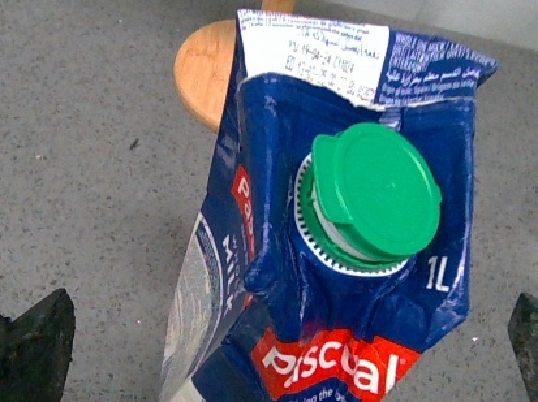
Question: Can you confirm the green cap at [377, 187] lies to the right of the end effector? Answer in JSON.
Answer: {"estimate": true}

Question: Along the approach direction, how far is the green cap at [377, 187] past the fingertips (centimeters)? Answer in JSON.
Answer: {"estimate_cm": 1.9}

